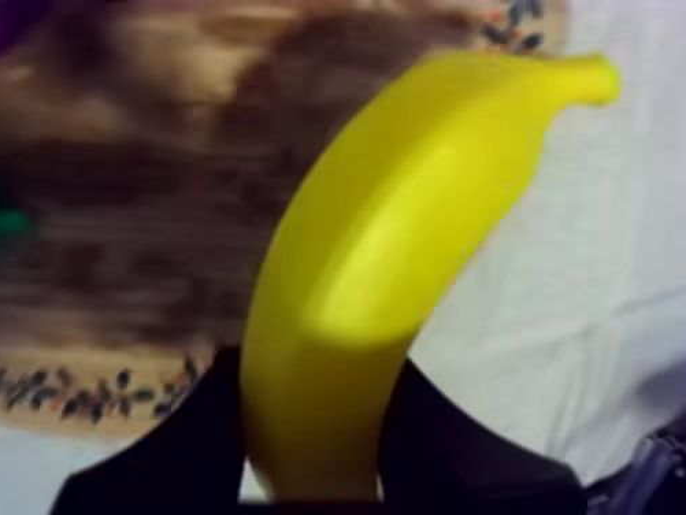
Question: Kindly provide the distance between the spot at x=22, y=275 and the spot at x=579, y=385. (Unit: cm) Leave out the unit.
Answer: 27.1

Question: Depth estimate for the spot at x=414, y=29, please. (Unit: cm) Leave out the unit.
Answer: 15.3

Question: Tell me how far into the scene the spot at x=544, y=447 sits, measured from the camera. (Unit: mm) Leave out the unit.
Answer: 281

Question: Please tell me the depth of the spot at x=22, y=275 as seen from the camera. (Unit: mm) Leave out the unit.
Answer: 161

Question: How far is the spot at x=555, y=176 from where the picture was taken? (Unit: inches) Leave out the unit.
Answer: 8.0

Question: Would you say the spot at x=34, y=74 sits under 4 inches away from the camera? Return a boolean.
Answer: False

